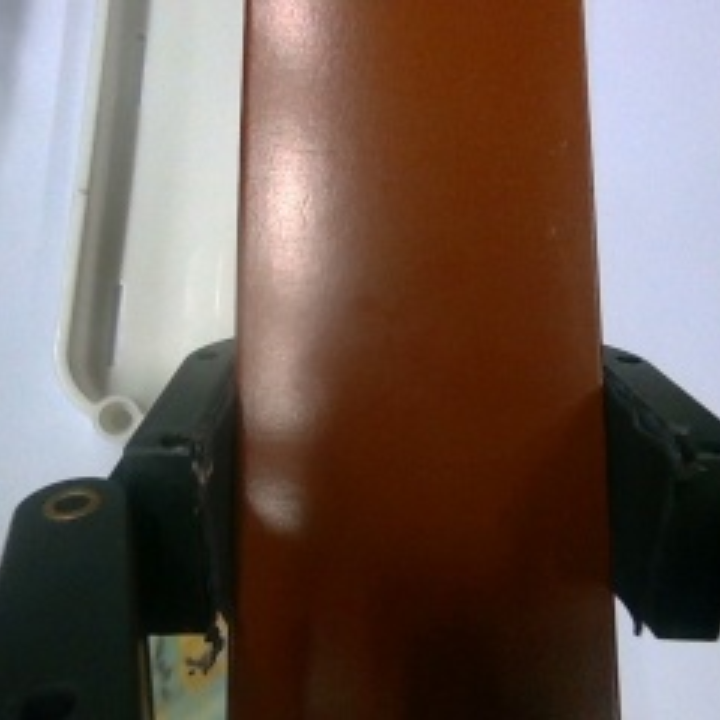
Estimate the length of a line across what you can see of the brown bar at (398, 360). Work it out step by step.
Actual size ≈ 4.3 cm
Endpoints: (241, 360), (598, 360)
Apparent size = 598 - 241 = 357 px
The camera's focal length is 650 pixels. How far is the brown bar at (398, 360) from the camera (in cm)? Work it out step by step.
Depth = focal length * actual size / apparent size = 650 * 4.3 / 357 = 7.8 cm
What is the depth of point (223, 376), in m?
0.079
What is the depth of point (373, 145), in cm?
8.1
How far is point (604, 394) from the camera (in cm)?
7.9
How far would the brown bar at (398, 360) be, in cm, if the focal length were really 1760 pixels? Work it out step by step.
Depth = focal length * actual size / apparent size = 1760 * 4.3 / 357 = 21.2 cm
